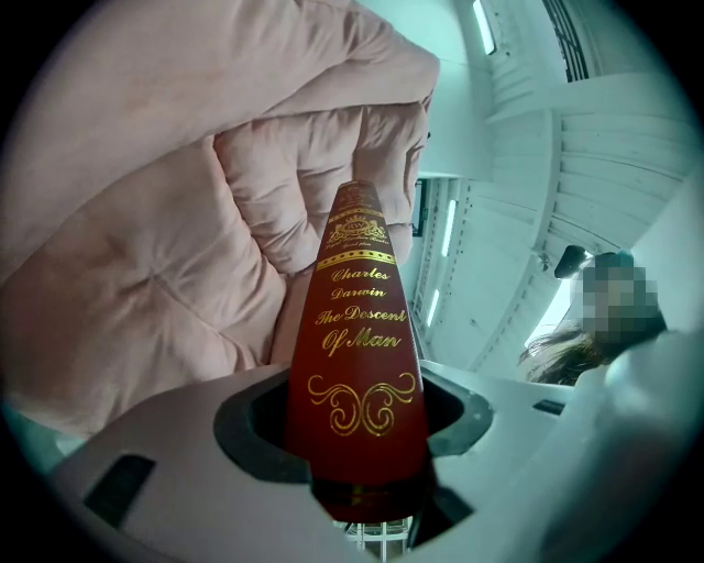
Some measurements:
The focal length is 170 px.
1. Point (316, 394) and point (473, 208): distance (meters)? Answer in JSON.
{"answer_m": 3.77}
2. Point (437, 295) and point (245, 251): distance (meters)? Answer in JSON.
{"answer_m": 4.42}
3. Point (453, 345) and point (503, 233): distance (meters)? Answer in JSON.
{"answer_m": 2.74}
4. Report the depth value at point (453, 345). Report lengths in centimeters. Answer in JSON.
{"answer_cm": 348}
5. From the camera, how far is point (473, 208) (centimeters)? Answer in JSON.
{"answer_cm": 268}
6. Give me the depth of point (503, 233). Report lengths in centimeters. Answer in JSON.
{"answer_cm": 200}
